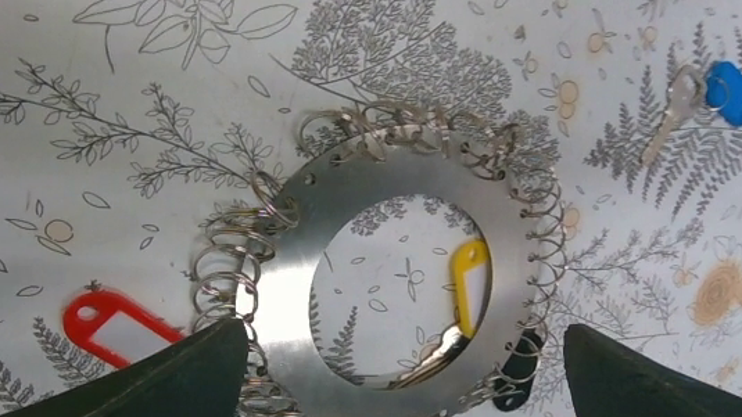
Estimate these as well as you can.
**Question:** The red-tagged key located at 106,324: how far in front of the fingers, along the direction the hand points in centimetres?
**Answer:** 1.9

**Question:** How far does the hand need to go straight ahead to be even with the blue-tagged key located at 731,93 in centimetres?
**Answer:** 17.0

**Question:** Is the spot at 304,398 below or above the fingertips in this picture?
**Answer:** below

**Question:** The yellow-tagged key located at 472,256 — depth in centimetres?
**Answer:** 24.4

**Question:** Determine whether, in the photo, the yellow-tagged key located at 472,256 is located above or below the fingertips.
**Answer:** above

